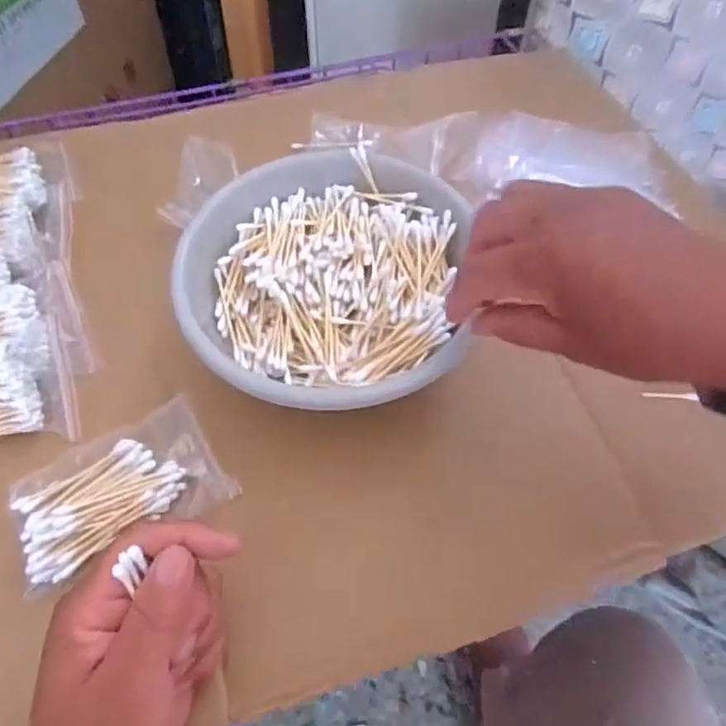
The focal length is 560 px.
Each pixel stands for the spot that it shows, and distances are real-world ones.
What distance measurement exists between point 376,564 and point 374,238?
211 mm

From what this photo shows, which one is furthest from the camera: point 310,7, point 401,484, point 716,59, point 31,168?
point 310,7

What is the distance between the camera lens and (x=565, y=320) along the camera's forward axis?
239mm

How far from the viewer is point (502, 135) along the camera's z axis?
48.1 cm

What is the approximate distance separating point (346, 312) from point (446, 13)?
0.839 meters

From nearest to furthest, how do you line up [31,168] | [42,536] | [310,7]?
1. [42,536]
2. [31,168]
3. [310,7]

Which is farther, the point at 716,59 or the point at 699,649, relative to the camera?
the point at 699,649

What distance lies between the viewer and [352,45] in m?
1.011

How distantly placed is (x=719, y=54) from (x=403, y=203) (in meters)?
0.451

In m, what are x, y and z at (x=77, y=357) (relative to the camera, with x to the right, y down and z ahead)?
(-0.190, -0.004, 0.372)

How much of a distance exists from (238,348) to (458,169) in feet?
0.788

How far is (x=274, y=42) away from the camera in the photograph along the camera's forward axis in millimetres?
1167

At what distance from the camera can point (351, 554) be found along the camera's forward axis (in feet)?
1.178

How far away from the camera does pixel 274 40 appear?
1.165 m

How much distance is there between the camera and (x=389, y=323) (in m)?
0.356

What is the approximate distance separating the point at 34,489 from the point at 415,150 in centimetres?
37.4

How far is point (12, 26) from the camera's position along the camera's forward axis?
32.10 inches

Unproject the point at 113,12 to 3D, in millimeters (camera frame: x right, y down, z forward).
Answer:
(-438, -616, 986)

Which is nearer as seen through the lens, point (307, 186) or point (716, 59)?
point (307, 186)

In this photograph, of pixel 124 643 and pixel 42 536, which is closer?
pixel 124 643

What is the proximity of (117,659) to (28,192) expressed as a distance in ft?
1.137

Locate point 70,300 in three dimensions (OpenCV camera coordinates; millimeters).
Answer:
(-195, -42, 374)

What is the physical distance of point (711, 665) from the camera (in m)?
0.836
